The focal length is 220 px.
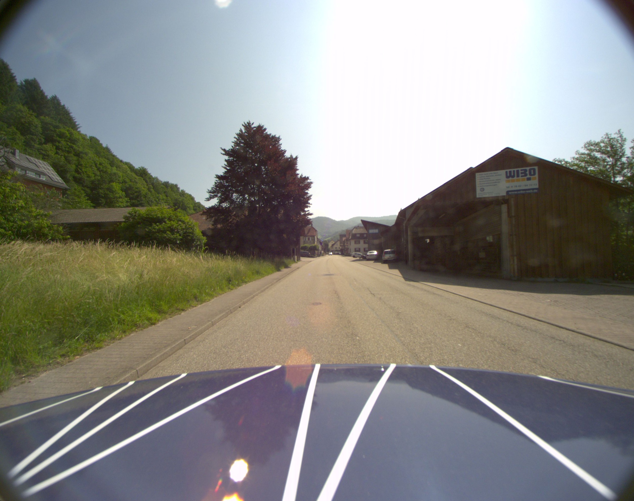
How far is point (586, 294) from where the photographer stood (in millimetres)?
9094

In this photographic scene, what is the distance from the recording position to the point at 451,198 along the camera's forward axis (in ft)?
45.5

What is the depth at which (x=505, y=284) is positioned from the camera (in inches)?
469

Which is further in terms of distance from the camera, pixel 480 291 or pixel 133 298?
pixel 480 291

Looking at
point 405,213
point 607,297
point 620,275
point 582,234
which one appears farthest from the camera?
point 405,213

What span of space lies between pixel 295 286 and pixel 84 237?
29098 mm

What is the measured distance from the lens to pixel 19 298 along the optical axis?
144 inches

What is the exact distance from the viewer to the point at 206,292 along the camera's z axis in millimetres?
7437

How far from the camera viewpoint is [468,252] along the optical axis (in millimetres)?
24923

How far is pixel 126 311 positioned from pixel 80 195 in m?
83.0

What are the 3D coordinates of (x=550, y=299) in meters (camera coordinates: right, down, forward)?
(7.96, 1.59, 7.64)

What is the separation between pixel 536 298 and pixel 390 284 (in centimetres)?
517

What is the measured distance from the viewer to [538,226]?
12628 millimetres

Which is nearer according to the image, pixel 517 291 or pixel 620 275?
pixel 517 291

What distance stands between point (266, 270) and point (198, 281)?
7.79m

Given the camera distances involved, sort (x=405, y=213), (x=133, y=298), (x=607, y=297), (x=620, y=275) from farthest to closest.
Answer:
1. (x=405, y=213)
2. (x=620, y=275)
3. (x=607, y=297)
4. (x=133, y=298)

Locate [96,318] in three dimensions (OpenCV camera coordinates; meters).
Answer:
(-3.97, 1.17, 3.99)

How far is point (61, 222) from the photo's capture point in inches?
504

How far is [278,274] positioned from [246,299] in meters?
7.73

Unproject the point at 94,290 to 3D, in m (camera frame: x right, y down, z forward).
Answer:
(-4.47, 0.75, 4.44)

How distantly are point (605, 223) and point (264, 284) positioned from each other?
18452 millimetres

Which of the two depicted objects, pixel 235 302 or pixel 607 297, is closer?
pixel 235 302

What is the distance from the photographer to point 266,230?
18610 millimetres
